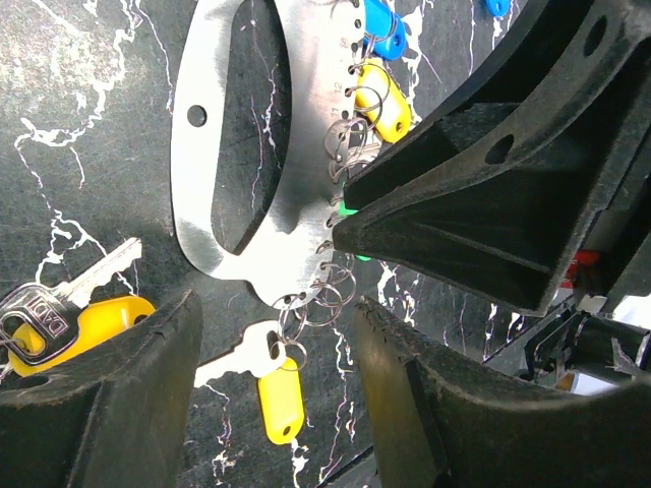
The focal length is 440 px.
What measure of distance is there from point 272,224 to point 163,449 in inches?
4.42

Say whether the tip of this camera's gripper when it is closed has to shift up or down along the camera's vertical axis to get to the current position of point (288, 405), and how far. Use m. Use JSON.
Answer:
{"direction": "down", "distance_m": 0.061}

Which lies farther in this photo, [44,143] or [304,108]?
[304,108]

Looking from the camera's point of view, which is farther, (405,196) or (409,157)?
(409,157)

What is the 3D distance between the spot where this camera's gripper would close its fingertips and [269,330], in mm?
59

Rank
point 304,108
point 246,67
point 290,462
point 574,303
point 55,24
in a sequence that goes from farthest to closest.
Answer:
point 574,303 > point 290,462 > point 304,108 > point 246,67 > point 55,24

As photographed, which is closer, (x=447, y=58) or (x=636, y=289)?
(x=636, y=289)

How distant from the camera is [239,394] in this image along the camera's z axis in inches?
7.76

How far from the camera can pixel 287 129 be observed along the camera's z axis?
0.191m

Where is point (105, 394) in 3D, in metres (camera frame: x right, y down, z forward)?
(-0.035, 0.024, 0.066)

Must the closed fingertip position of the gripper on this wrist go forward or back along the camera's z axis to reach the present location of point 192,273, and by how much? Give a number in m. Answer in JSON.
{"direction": "forward", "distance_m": 0.023}

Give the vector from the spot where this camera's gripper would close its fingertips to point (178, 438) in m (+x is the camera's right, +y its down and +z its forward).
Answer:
(-0.021, 0.032, -0.037)

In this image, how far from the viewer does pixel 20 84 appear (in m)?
0.121

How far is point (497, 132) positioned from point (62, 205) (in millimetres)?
134

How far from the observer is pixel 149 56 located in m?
0.145

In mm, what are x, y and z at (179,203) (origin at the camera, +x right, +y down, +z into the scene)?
(-55, -15, 162)

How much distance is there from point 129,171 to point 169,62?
0.135 ft

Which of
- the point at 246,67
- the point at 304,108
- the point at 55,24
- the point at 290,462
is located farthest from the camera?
the point at 290,462

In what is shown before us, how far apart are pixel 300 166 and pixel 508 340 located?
27.9 centimetres

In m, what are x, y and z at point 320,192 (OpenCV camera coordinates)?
(-0.003, -0.024, 0.210)

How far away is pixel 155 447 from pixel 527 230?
0.124m

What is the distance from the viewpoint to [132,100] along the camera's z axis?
144 mm

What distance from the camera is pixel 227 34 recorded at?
164 millimetres

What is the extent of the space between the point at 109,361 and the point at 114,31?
0.110 m

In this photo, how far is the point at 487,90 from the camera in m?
0.153

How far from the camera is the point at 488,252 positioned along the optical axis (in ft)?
0.490

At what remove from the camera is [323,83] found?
0.199 meters
